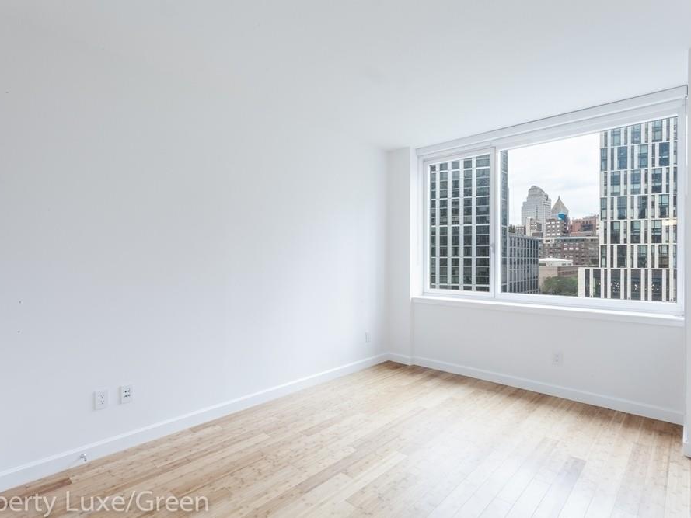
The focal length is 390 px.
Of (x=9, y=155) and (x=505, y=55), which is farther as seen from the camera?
(x=505, y=55)

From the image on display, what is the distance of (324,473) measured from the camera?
2177 mm

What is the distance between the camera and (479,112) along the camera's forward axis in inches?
131

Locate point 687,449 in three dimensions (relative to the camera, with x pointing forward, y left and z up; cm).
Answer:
(243, -205, -114)

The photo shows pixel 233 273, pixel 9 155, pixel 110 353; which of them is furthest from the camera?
pixel 233 273

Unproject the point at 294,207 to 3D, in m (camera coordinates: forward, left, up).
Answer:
(3.43, 0.46, 0.45)

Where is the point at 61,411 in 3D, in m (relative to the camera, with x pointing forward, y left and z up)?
(2.14, 1.60, -0.86)

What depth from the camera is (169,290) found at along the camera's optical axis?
260 centimetres

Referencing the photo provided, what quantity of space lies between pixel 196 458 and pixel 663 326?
3319mm

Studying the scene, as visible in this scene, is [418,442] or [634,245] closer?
[418,442]

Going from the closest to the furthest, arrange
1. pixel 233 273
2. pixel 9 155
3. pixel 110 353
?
pixel 9 155 < pixel 110 353 < pixel 233 273

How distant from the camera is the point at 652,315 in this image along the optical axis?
297cm

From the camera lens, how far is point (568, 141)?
11.6ft

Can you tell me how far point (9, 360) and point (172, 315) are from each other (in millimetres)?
877

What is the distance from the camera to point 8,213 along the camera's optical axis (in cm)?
197

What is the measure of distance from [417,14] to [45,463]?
309 centimetres

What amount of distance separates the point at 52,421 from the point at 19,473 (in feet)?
0.88

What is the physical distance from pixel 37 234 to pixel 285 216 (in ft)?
5.73

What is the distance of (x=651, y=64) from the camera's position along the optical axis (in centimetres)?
254

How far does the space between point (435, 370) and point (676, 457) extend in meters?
2.00

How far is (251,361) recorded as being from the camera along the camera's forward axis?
3.10 metres

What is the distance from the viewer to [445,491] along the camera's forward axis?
2033 millimetres

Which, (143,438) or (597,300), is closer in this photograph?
(143,438)
